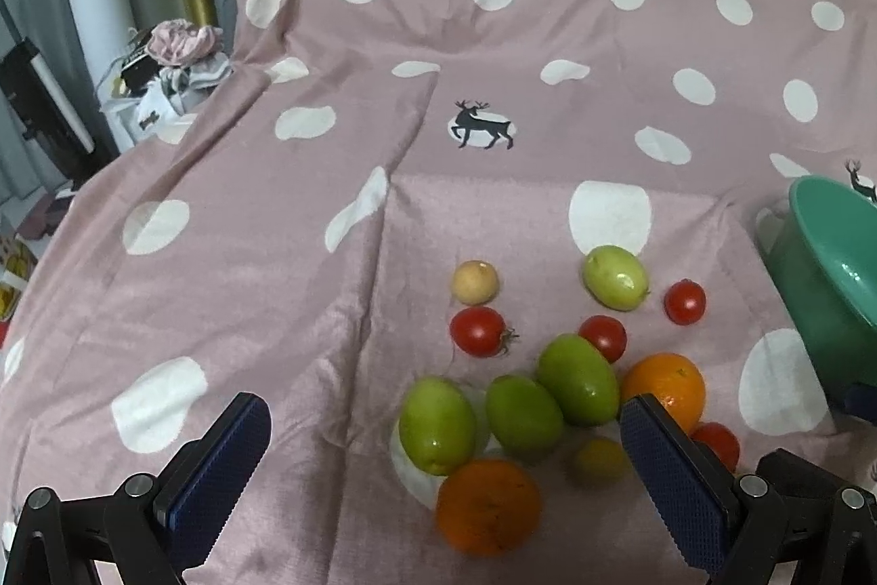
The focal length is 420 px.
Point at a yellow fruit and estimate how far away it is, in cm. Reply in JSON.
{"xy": [474, 286], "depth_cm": 24.3}
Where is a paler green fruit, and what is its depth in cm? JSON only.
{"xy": [571, 369], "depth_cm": 19.1}
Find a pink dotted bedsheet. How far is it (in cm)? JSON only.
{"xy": [429, 103], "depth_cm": 43.5}
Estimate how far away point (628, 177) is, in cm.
34.9
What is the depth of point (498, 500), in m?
0.144
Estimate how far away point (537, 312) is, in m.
0.251
